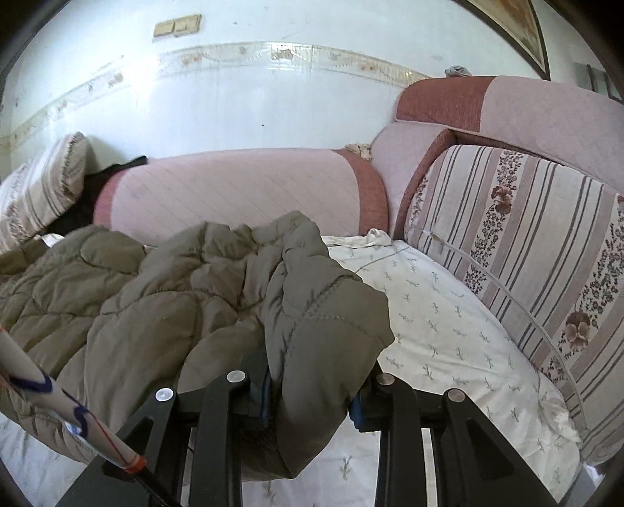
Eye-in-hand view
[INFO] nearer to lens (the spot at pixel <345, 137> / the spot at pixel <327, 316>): The spot at pixel <327, 316>
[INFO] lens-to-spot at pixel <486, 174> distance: 14.2 in
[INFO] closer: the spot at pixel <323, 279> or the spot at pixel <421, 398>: The spot at pixel <421, 398>
